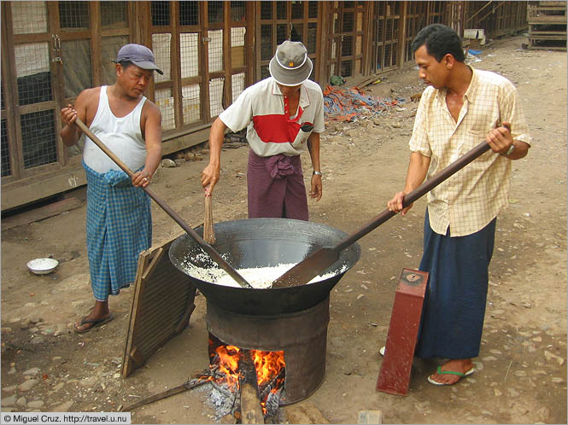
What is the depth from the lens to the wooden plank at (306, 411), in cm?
321.9
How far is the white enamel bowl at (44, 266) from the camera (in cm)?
493.0
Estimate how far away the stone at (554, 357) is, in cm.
377.7
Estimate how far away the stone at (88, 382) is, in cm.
354.3
